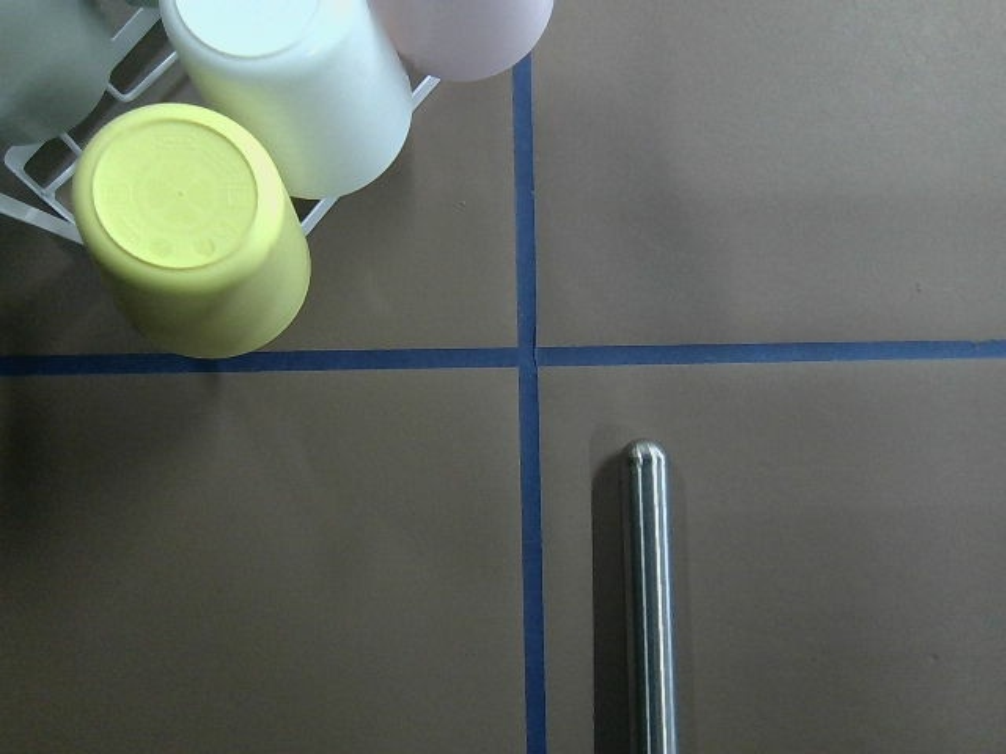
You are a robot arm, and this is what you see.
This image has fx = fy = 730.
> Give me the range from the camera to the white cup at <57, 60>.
27.0 centimeters
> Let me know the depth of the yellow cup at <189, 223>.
20.9 centimeters
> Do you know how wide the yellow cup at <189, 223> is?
5.9 centimeters
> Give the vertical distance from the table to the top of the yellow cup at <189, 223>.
16.0 centimeters
